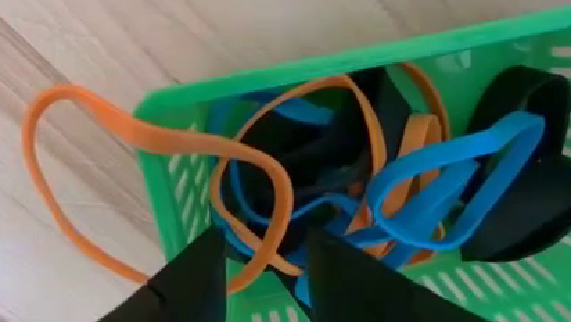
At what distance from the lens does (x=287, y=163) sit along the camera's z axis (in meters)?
0.134

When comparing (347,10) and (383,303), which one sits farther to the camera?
(347,10)

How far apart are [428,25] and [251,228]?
0.095 m

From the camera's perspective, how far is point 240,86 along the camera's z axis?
9.7 centimetres

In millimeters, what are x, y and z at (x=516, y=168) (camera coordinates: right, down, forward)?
(74, 3, 154)

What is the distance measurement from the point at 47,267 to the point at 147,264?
3.8 cm

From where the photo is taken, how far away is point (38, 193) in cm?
15.2

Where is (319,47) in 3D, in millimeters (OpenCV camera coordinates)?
(11, -39, 158)

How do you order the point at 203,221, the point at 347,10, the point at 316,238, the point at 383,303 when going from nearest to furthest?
the point at 383,303 < the point at 316,238 < the point at 203,221 < the point at 347,10

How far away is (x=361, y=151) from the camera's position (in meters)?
0.139

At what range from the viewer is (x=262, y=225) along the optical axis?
132mm

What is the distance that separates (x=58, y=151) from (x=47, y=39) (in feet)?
0.125

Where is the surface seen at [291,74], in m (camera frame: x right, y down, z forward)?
(0.001, -0.018, 0.097)

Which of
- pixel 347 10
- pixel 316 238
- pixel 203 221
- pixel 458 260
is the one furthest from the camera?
pixel 458 260

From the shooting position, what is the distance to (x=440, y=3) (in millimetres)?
162

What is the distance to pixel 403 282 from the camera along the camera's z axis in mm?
79

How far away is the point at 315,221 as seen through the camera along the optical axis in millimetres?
140

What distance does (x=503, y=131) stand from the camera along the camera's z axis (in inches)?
5.56

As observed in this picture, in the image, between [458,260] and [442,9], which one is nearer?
[442,9]

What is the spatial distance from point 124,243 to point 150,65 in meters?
0.068

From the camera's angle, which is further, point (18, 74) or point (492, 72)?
point (492, 72)

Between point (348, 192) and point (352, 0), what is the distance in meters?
0.065
